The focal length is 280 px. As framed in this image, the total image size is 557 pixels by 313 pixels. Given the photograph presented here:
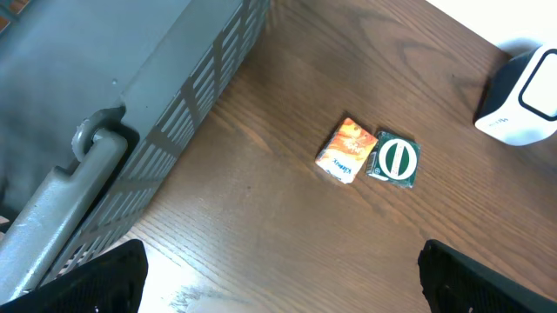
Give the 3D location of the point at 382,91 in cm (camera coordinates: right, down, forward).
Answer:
(15.3, -9.9, 42.5)

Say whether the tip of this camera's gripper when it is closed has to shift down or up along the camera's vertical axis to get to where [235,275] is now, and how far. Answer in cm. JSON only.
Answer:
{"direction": "down", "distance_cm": 11.6}

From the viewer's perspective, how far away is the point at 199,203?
1.187 feet

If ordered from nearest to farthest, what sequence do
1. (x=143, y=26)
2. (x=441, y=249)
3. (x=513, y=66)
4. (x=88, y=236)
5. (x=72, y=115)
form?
(x=441, y=249) < (x=88, y=236) < (x=72, y=115) < (x=143, y=26) < (x=513, y=66)

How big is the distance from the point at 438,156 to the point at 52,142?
52.4 cm

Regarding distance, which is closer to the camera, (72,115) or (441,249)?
(441,249)

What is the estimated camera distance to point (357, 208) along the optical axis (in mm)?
396

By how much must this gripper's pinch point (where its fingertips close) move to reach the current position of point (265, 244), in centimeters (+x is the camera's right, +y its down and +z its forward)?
(-2.0, 8.1, 27.4)

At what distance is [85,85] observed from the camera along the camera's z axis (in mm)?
354

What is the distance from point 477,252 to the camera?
0.417 meters

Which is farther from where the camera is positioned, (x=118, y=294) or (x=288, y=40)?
(x=288, y=40)

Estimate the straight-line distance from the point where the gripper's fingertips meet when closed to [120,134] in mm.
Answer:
127

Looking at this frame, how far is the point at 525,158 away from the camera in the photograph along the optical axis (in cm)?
45.3

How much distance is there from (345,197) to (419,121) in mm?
170

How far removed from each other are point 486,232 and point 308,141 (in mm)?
306

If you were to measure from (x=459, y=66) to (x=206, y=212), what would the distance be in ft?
1.483

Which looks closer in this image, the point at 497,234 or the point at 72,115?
the point at 72,115

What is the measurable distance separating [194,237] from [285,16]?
335 millimetres

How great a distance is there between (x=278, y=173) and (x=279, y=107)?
0.303ft

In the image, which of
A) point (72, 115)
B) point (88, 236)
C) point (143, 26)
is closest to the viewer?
point (88, 236)

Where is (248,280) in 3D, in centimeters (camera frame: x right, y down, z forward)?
(-4.1, 15.7, 36.0)

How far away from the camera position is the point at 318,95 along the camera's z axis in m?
0.408

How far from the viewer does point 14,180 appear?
1.074 feet

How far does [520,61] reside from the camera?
0.408 meters

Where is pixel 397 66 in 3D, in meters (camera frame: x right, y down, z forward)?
(0.180, -0.141, 0.435)

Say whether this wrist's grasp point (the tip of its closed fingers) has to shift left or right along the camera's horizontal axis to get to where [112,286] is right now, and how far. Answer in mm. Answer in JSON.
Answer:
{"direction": "left", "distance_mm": 48}

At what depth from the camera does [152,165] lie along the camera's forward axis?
0.782ft
